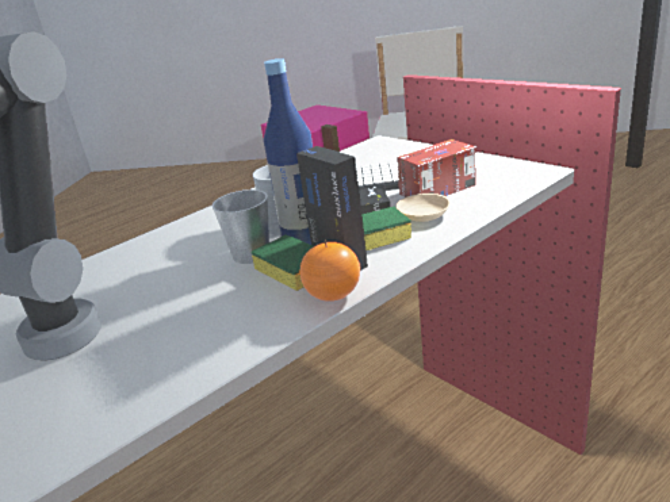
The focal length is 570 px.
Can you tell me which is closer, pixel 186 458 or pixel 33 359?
pixel 33 359

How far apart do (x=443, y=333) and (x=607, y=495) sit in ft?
1.909

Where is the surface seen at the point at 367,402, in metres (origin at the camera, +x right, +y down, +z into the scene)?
(0.101, 0.477, 1.816)

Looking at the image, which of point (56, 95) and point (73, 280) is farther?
point (73, 280)

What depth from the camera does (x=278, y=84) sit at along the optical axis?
85.0 centimetres

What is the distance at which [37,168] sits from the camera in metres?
0.711

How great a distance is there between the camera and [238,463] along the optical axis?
5.427ft

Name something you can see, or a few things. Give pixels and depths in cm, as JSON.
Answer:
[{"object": "bottle", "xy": [284, 152], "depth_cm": 87.4}, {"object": "sponge", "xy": [282, 260], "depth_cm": 86.1}, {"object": "bowl", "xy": [424, 206], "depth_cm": 103.4}, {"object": "box", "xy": [437, 169], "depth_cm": 104.1}]

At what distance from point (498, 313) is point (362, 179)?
0.638 metres

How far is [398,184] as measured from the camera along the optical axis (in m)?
1.127

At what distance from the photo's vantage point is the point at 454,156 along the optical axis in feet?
3.434

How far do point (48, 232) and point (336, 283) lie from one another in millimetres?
385

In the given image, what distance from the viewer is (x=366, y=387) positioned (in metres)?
1.878

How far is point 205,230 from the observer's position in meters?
1.079

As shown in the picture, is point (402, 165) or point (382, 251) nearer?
point (382, 251)

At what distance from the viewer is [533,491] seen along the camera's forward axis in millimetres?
1471

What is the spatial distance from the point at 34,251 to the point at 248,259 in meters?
0.328

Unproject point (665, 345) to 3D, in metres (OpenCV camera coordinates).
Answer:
(1.047, 0.301, 1.893)
